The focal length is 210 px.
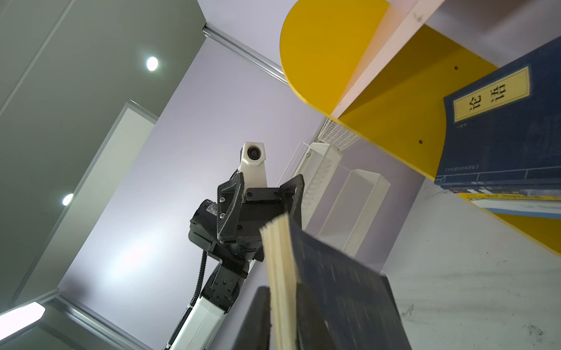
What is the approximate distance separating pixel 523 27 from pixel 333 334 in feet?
1.576

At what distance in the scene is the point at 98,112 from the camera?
1662 millimetres

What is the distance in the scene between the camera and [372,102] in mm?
327

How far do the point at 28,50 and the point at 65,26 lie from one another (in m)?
0.235

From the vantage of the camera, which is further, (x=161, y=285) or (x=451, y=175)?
(x=161, y=285)

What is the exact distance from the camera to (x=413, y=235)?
2.132ft

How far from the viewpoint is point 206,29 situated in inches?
30.25

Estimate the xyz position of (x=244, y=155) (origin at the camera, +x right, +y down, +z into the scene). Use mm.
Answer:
(-56, -29, 334)

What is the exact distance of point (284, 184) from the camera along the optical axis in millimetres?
287

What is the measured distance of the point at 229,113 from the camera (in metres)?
0.780

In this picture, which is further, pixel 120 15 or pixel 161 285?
pixel 120 15

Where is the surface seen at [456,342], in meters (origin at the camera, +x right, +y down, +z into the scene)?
(0.328, 0.293, 0.403)

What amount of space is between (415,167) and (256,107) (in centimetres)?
58.5

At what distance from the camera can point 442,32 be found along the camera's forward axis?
0.372 metres

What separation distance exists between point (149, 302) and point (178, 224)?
0.265 meters

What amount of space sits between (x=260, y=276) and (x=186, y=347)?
0.383m

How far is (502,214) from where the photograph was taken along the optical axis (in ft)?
1.058

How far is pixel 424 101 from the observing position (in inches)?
12.94

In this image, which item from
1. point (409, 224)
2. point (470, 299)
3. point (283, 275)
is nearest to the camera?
point (283, 275)

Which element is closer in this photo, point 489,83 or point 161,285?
point 489,83

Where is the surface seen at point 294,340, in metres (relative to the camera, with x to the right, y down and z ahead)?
(0.005, 0.055, 0.076)

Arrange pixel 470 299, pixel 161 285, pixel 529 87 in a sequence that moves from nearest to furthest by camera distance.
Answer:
pixel 529 87 < pixel 470 299 < pixel 161 285

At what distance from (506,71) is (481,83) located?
0.029m
